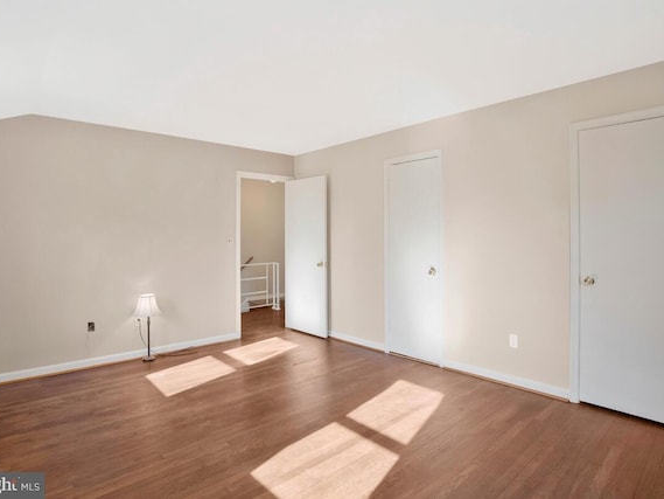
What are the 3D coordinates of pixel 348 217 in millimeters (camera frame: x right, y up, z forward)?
(205, 393, 4751)

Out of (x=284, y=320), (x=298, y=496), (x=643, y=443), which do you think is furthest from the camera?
(x=284, y=320)

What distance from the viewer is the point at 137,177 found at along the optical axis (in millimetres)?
4163

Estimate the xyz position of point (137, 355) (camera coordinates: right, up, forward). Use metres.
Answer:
(-2.12, -1.15, 4.17)

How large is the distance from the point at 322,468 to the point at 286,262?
3597 millimetres

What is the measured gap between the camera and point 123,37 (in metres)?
2.13

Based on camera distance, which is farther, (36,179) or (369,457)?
(36,179)

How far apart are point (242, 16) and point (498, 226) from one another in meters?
2.57

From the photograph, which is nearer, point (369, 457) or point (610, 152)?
point (369, 457)

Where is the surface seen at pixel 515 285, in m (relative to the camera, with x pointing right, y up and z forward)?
(1.57, -0.31, 3.25)

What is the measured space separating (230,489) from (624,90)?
11.8 feet

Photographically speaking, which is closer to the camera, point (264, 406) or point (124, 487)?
point (124, 487)

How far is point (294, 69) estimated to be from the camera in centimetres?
261

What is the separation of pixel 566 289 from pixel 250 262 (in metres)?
5.77

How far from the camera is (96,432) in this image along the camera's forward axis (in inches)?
101

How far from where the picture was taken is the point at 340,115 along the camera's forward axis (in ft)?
11.9

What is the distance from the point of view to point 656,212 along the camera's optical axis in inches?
100

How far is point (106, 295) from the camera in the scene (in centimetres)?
398

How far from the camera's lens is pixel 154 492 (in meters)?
1.94

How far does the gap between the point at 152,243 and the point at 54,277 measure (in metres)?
0.94

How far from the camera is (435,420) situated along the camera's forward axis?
267cm

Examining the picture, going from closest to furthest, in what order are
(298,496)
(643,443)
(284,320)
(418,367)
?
(298,496) < (643,443) < (418,367) < (284,320)

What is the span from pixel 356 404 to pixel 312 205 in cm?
281
